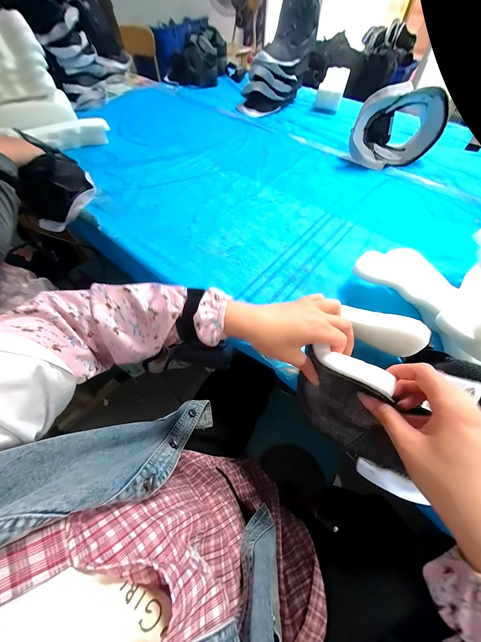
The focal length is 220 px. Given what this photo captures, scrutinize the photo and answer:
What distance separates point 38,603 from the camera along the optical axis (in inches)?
5.14

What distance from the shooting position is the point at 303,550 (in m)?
0.387

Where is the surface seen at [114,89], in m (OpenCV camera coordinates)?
(-0.641, -1.177, 1.140)

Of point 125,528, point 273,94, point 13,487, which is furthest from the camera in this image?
point 273,94

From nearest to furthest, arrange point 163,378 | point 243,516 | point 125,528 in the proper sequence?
point 125,528
point 243,516
point 163,378

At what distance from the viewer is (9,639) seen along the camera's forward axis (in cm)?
11.7

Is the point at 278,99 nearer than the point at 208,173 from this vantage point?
No

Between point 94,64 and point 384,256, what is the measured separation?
1.384 meters

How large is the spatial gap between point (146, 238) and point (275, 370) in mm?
433

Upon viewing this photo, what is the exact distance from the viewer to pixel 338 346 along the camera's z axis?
0.260m

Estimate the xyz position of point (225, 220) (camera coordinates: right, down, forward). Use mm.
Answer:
(-38, -254, 567)

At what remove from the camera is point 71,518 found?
6.45 inches

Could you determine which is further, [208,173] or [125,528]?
[208,173]

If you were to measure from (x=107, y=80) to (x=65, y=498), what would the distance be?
5.323 ft

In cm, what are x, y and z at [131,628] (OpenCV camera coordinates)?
(-7.1, 19.8, 14.4)

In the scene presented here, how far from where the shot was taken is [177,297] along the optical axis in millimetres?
246

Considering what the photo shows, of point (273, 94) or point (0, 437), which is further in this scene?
point (273, 94)

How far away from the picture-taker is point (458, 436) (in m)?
0.164

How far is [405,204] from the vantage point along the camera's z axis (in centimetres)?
58.4

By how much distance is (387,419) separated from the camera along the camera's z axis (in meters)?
0.209

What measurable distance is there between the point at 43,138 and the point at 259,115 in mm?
792

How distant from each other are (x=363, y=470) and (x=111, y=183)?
0.923 m

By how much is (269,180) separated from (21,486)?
0.755 metres
